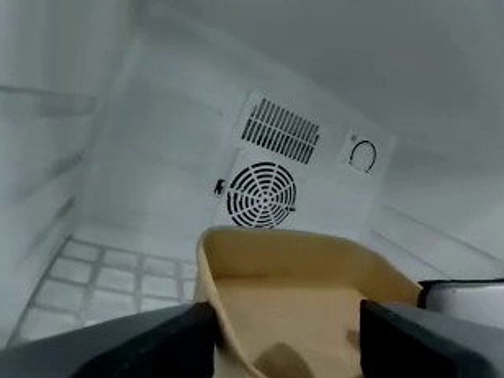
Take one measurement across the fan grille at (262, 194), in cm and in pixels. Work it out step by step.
Physical size ≈ 8.0 cm
Edges: (226, 194), (297, 194)
Apparent size = 297 - 226 = 71 px
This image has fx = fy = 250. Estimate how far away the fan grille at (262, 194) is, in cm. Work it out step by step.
Depth = focal length * physical size / apparent size = 250 * 8.0 / 71 = 28.2 cm
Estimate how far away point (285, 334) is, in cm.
12.2
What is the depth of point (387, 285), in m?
0.15
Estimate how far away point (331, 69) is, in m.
0.21
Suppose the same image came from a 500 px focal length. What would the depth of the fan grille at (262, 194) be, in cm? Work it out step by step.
Depth = focal length * physical size / apparent size = 500 * 8.0 / 71 = 56.3 cm
